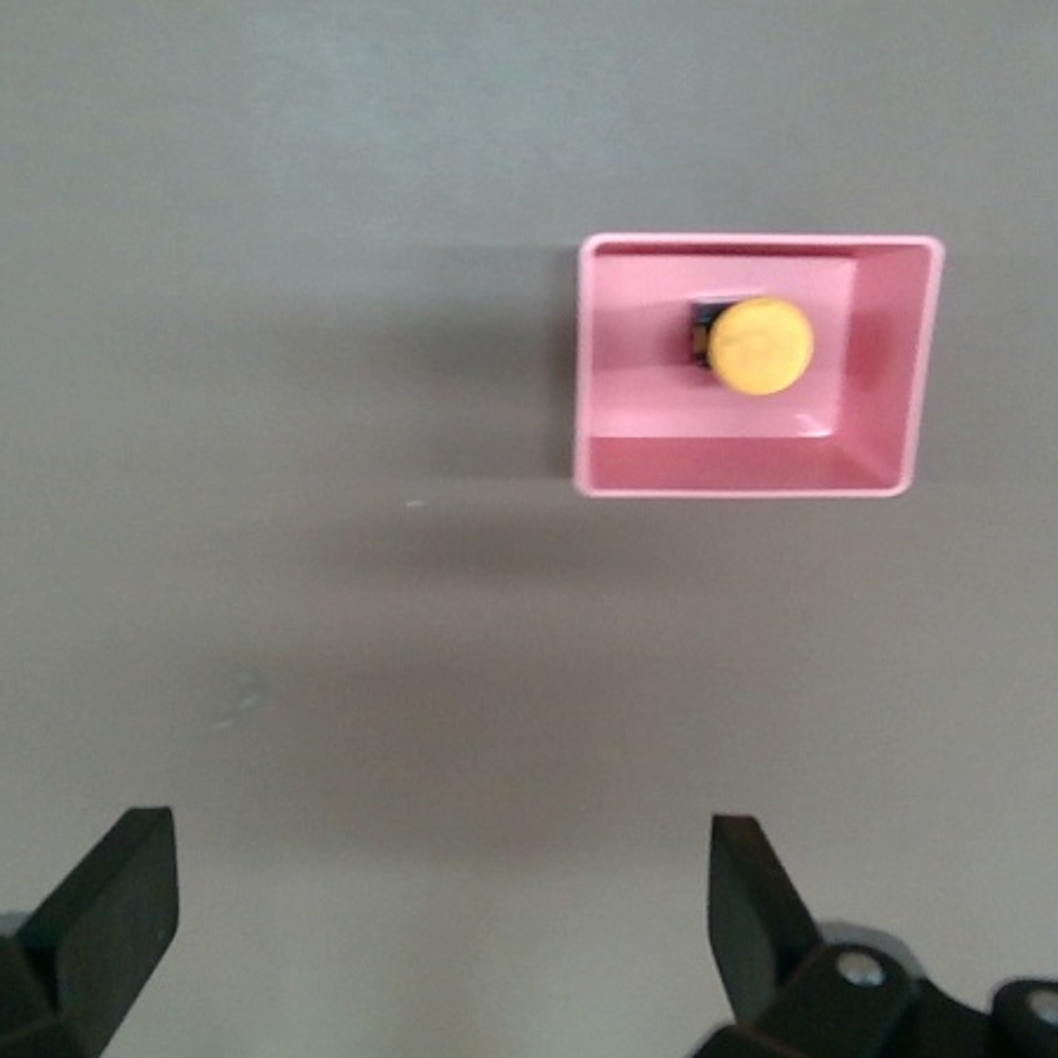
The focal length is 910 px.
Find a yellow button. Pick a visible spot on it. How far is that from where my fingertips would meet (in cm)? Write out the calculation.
Where the fingertips would meet: pixel (451, 838), depth ≈ 16.4 cm
Yellow button: pixel (758, 337), depth ≈ 35.7 cm
Ahead = object depth - fingertip depth = 35.7 - 16.4 = 19.3 cm
Right of the fingertips ≈ 10.8 cm
Down from the fingertips ≈ -12.6 cm
Total distance = sqrt(ahead^2 + right^2 + down^2) = sqrt(19.3^2 + 10.8^2 + (-12.6)^2) = 25.5 cm
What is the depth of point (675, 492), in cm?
39.2
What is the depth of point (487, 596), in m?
0.476
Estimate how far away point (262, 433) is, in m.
0.447
